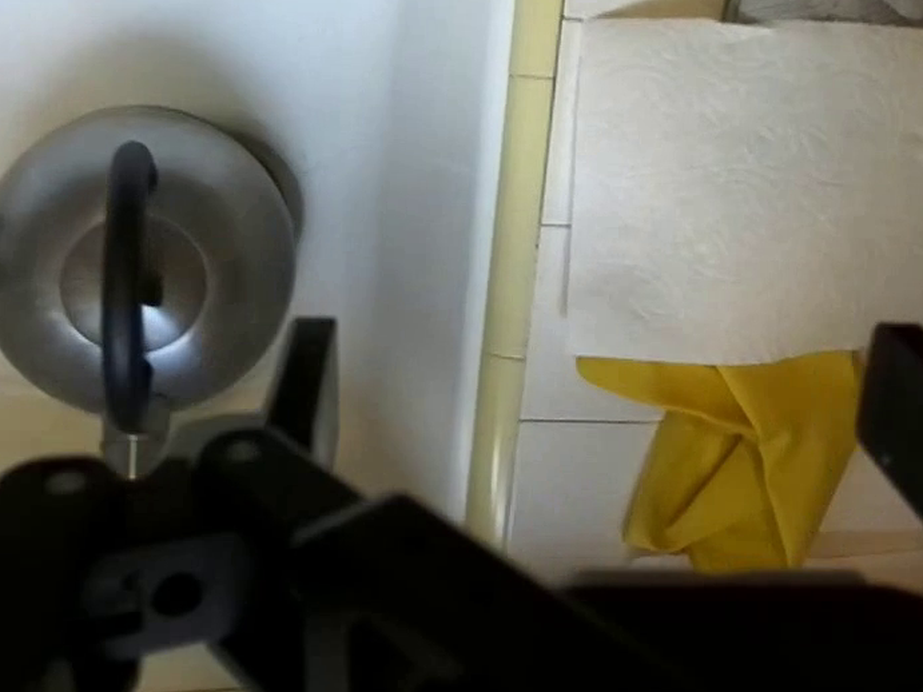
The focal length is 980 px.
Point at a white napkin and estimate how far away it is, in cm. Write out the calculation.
Location: (816, 166)
Edges: (819, 349), (832, 25)
Size in pixels = √((832 - 819)² + (349 - 25)²) = 324 px
True size ≈ 16.9 cm
Depth = focal length · true size / size in pixels = 980 · 16.9 / 324 = 51.1 cm
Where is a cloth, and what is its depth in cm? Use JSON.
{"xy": [752, 446], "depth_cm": 54.4}
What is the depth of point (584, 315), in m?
0.52
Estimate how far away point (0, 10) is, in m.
0.60
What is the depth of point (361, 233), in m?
0.67
